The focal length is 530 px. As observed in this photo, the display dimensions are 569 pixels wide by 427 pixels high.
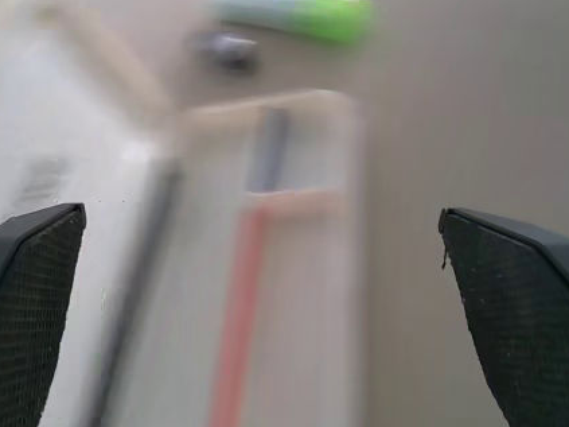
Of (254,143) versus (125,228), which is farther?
(254,143)

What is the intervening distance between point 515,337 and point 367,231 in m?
0.14

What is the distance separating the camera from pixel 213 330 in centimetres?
20.8

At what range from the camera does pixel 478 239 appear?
94 mm

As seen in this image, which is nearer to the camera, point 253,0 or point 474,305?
point 474,305

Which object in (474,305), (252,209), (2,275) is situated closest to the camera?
(2,275)

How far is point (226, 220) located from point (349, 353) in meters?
0.09

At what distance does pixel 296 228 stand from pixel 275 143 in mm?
58

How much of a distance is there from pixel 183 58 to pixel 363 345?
0.24 metres

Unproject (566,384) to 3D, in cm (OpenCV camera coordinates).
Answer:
(3.6, 2.2, 7.3)

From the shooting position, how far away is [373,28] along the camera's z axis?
31.4 centimetres

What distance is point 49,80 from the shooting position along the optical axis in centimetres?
20.6

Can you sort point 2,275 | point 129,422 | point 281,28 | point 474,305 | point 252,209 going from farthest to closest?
point 281,28
point 252,209
point 129,422
point 474,305
point 2,275

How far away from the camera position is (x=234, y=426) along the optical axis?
0.18 metres

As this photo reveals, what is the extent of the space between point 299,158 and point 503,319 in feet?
0.57

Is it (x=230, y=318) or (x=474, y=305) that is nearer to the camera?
(x=474, y=305)

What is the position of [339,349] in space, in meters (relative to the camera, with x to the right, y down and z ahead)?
(0.019, 0.047, 0.189)

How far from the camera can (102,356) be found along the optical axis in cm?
19.9

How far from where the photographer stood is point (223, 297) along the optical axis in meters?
0.22

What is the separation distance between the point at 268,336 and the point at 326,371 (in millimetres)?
26

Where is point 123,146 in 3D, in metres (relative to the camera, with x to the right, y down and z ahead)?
(-0.074, -0.031, 0.236)

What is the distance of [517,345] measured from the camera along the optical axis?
0.273ft

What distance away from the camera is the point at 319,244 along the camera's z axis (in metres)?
0.22
